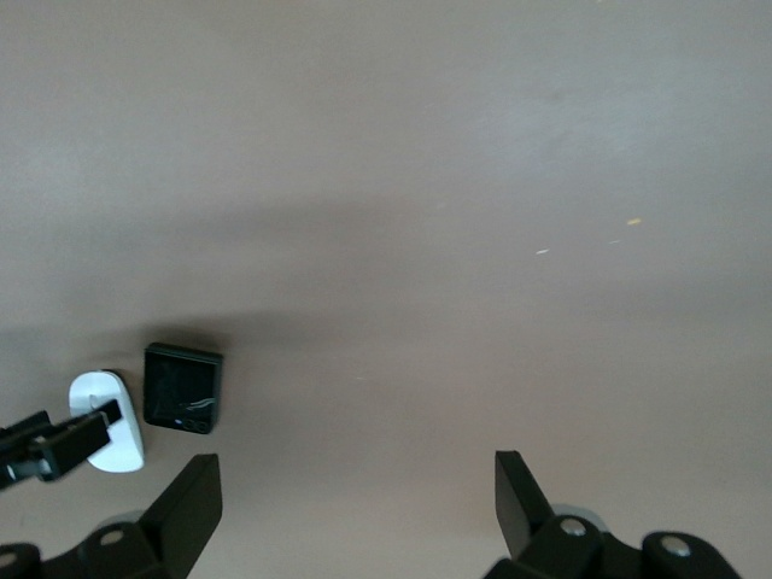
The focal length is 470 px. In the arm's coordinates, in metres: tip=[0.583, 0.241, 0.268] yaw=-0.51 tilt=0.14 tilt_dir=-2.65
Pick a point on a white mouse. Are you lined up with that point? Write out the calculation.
White mouse: at (92, 389)
Where the gripper would land: (397, 287)
Offset right in the picture ≈ -0.297 m
Offset up in the picture ≈ -0.098 m
Picture right, in the arm's axes = (cos(yaw), sin(yaw)) = (cos(-0.51), sin(-0.51)) = (0.873, -0.488)
Picture up, in the arm's axes = (-sin(yaw), cos(yaw)) = (0.488, 0.873)
Move = offset right × picture right + offset up × picture up = -0.297 × (0.873, -0.488) + (-0.098) × (0.488, 0.873) = (-0.307, 0.059) m
Target = tip + move = (0.583, 0.241) + (-0.307, 0.059) = (0.276, 0.300) m
Distance to move = √((-0.307)² + 0.059²) = 0.313 m
Lined up (within 0.02 m)? 0.313 ≥ 0.02, so no
